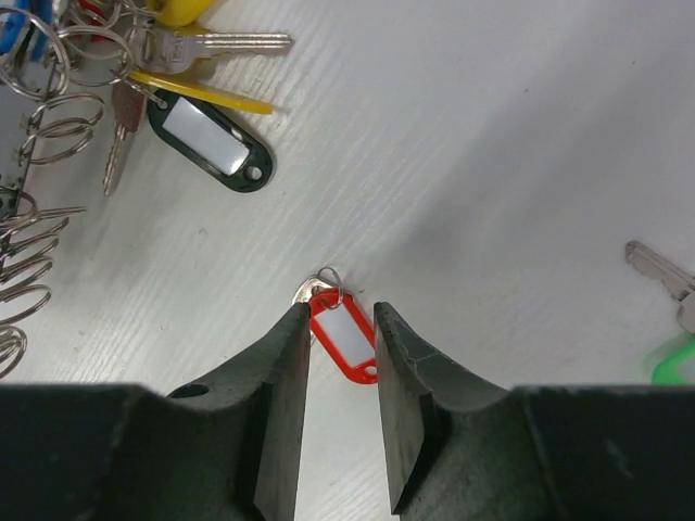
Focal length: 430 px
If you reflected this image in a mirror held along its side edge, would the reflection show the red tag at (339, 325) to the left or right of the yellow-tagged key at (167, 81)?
left
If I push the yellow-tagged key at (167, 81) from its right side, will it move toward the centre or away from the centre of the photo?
away from the centre
